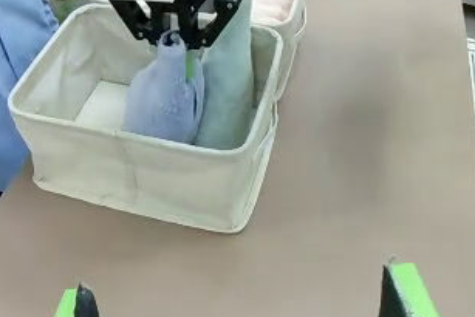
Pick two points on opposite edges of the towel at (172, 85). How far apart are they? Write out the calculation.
Real span ≈ 7.5 cm
Endpoints: (133, 78), (203, 92)
Span in the image = √((203 - 133)² + (92 - 78)²) = 71 px
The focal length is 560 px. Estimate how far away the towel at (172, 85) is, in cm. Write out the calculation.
Distance from the camera = focal length · real span / span in the image = 560 · 7.5 / 71 = 59.2 cm
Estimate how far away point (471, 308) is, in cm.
55.1
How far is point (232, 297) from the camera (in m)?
0.586
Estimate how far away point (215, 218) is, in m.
0.625
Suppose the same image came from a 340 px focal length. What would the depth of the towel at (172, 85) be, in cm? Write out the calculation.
Distance from the camera = focal length · real span / span in the image = 340 · 7.5 / 71 = 35.9 cm
